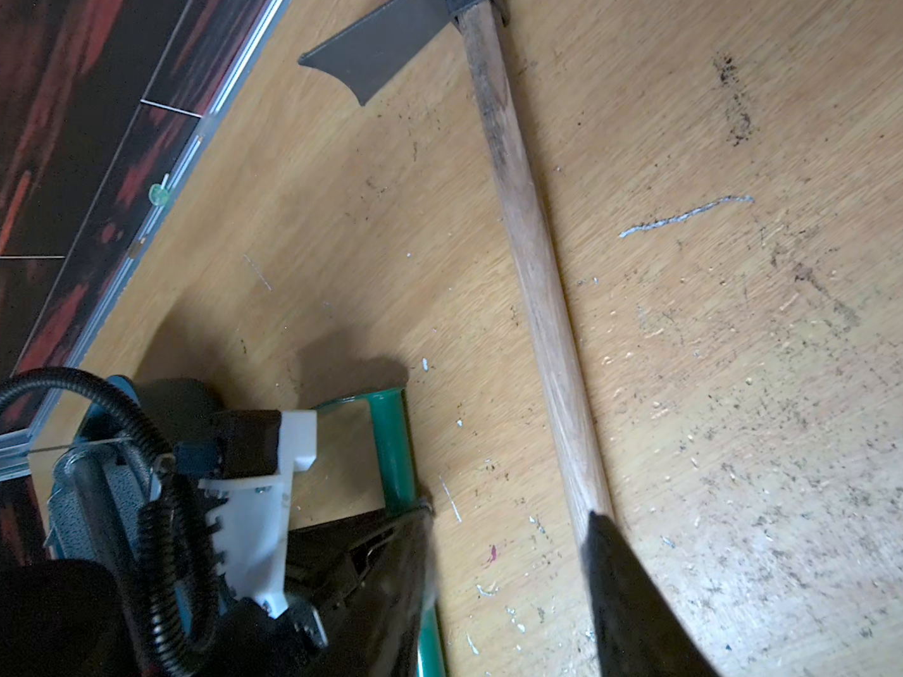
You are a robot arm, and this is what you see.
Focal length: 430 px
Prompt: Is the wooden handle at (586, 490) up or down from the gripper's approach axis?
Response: Down

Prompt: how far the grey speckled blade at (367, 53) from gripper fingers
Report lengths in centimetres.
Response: Approx. 28.8 cm

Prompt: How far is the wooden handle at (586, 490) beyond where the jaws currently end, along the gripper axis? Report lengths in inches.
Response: Approx. 3.9 in

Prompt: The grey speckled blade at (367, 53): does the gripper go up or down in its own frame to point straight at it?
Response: Up

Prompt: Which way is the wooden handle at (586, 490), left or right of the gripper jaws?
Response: Right

